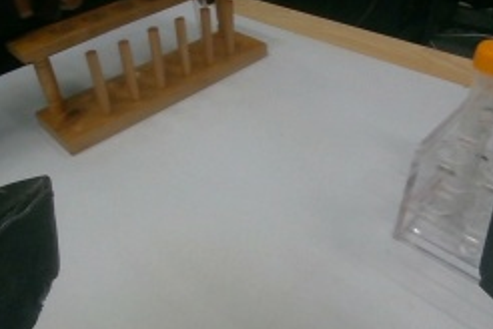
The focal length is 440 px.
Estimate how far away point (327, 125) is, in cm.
37.8
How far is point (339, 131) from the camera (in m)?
0.370
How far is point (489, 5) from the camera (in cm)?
195.0
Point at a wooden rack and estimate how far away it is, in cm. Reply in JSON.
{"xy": [85, 117], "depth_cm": 38.7}
